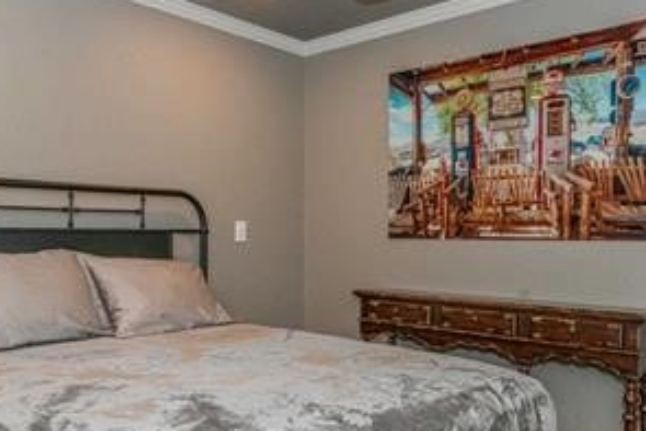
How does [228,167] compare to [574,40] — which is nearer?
[574,40]

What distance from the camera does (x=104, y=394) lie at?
5.91 ft

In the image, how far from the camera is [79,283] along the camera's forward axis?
2829 mm

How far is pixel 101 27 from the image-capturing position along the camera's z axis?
3.44 m

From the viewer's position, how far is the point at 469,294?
3.70 meters

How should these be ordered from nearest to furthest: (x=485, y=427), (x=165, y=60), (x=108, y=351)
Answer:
1. (x=485, y=427)
2. (x=108, y=351)
3. (x=165, y=60)

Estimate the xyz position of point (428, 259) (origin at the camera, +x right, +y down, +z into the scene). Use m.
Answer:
(0.65, 0.28, 3.91)

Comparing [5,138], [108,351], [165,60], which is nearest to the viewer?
[108,351]

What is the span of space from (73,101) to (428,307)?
2.15 meters

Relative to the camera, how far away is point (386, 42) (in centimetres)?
416

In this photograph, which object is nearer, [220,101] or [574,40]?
[574,40]

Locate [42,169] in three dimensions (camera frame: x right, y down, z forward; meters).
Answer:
(-1.39, -0.22, 3.17)

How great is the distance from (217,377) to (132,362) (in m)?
0.41

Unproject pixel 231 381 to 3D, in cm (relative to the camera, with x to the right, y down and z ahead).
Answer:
(-29, 53, 198)

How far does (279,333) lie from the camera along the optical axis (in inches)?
115

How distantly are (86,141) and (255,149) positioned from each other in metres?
1.21

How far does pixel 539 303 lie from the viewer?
10.5 feet

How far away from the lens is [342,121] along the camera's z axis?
4412 millimetres

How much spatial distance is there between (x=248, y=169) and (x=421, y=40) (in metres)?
1.37

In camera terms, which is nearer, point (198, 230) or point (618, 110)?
point (618, 110)

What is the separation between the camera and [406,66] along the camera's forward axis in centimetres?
405

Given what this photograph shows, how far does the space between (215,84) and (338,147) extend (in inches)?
37.1

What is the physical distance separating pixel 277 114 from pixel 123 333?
6.91 feet
